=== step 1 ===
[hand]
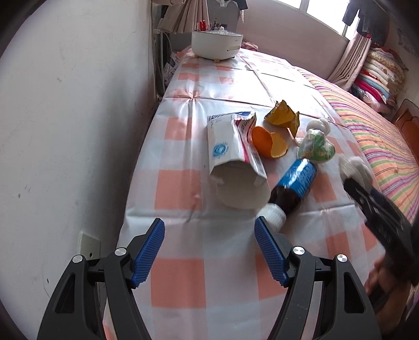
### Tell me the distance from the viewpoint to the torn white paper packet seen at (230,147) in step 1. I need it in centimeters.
17.1 cm

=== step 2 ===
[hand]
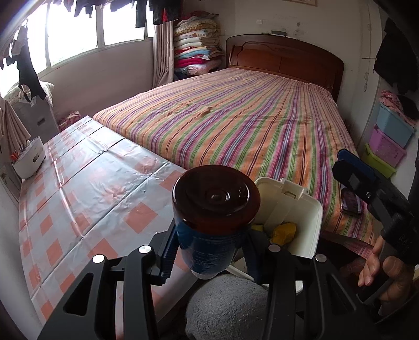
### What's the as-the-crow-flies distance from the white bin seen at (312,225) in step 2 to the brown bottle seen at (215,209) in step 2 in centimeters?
31.8 cm

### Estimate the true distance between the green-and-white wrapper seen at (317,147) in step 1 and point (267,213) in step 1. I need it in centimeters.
15.1 cm

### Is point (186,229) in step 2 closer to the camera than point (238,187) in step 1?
yes

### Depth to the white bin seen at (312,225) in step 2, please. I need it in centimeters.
27.8 cm

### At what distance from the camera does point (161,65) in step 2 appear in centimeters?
206.3 cm

